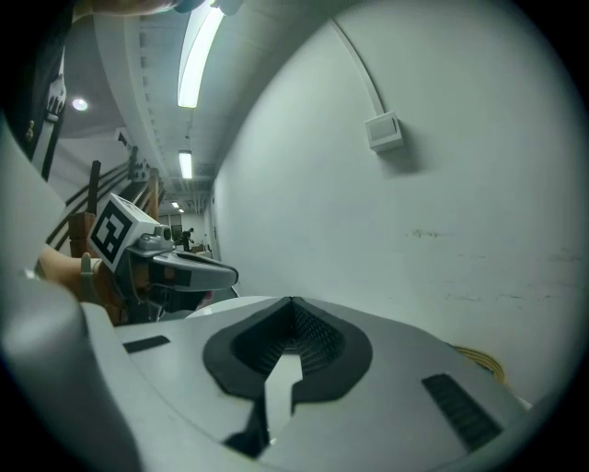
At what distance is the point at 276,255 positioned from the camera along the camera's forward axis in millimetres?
819

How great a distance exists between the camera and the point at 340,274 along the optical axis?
1.562 ft

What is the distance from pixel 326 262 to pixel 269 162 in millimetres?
652

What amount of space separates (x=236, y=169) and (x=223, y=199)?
0.797m

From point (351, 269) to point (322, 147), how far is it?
45.2 cm

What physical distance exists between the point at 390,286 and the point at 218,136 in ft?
7.886

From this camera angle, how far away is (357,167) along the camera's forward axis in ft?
1.238

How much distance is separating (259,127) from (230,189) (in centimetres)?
86.5

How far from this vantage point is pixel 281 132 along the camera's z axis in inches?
25.60

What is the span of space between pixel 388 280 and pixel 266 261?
0.753m

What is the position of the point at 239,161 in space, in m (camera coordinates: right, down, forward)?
(-0.529, -0.689, 1.186)

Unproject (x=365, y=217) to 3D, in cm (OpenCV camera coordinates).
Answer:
(20.8, -5.0, 38.3)

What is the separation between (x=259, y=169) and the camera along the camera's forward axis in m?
0.875

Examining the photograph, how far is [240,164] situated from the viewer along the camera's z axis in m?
1.174

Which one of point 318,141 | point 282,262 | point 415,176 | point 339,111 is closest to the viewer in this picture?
point 415,176

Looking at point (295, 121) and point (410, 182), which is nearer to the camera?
point (410, 182)

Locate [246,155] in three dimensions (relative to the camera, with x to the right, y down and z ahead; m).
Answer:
(-0.415, -0.665, 1.047)

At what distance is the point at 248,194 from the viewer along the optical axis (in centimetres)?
107.2

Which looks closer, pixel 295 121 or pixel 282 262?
pixel 295 121

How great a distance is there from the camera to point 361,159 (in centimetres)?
36.3

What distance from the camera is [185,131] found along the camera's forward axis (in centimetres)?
126.1

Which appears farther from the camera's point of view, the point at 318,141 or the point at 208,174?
the point at 208,174

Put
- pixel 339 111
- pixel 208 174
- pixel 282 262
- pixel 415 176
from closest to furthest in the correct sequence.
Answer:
pixel 415 176 < pixel 339 111 < pixel 282 262 < pixel 208 174
